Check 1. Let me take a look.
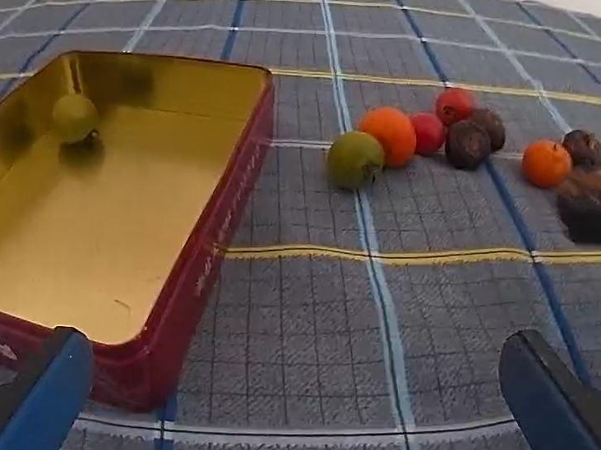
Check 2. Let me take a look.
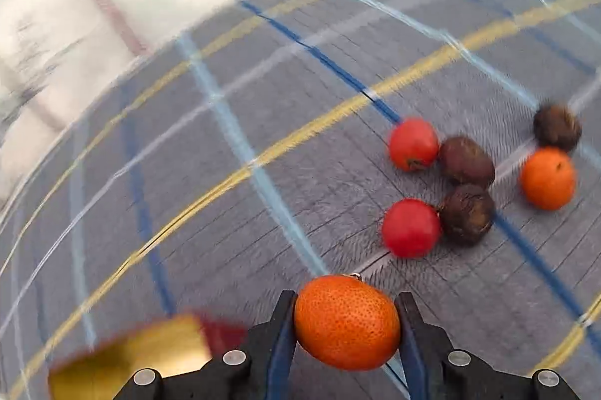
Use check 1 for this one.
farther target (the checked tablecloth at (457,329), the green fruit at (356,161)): The green fruit
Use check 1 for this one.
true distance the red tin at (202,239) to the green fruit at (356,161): 122 millimetres
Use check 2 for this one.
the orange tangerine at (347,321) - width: 34 millimetres
